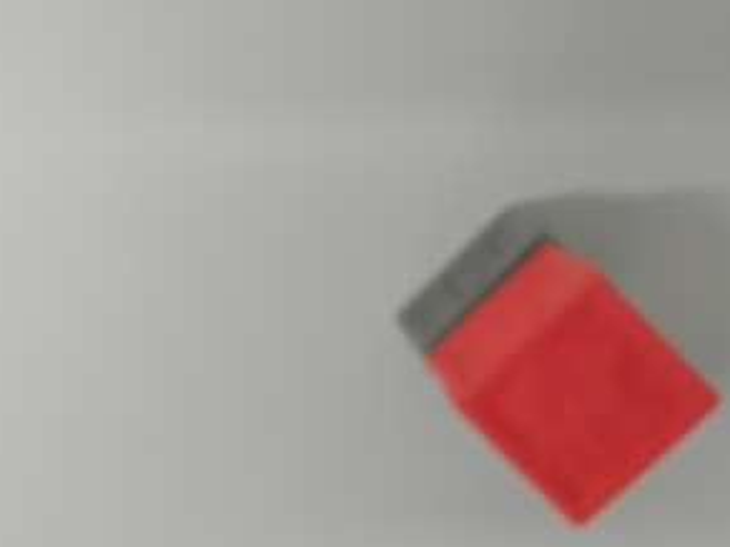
**Camera distance of the grey cube @ (470, 277)? Roughly is fine. Answer in a sentence.**
It's 44 centimeters away.

**I want the one farther from the camera, pixel (600, 485) or pixel (28, 274). Answer in a sentence.**
I'd go with pixel (28, 274).

**how far apart pixel (124, 136) and the grey cube @ (470, 277)
Roughly is fine. Answer in a sentence.**
That's roughly 13 centimeters.

